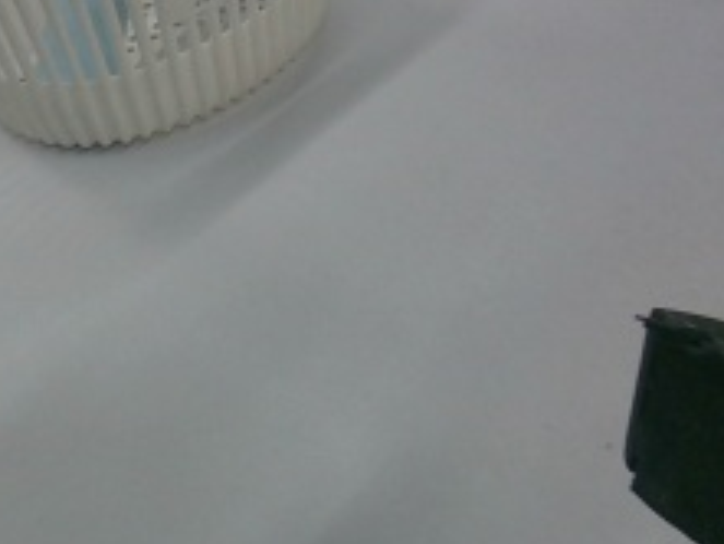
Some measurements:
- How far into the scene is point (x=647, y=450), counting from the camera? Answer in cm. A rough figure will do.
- About 9 centimeters
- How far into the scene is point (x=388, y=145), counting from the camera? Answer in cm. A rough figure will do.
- About 25 centimeters
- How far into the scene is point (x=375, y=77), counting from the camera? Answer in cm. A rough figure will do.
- About 28 centimeters
